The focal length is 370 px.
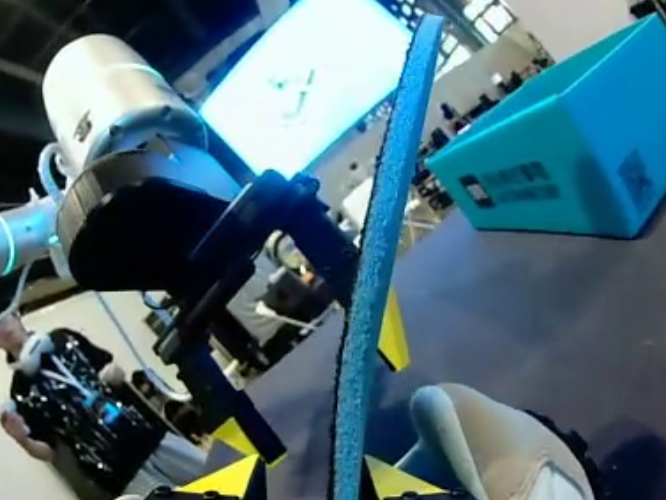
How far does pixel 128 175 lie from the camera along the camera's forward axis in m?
0.14

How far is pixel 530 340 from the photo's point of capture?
27.1 cm

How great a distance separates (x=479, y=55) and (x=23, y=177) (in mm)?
7726

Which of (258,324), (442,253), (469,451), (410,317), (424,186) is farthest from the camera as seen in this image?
(424,186)

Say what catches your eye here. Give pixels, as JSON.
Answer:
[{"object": "insole", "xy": [361, 329]}]

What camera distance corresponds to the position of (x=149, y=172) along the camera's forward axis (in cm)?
14.2

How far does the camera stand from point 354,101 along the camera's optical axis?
1.59m

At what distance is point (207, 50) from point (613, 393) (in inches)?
252.06

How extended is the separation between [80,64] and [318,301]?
259.2 cm

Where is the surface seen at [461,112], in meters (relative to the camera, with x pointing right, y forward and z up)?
(2.324, 6.208, 2.586)

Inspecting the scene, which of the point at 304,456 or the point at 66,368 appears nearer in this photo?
the point at 304,456

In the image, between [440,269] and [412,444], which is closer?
[412,444]

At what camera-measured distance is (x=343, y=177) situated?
19.637ft

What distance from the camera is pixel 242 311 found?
3.08 m

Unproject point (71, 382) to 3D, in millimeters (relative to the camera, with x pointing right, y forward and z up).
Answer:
(-1015, 1113, -466)

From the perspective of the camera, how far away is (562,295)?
28.4 cm

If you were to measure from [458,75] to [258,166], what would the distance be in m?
5.68

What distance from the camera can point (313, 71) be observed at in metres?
1.58
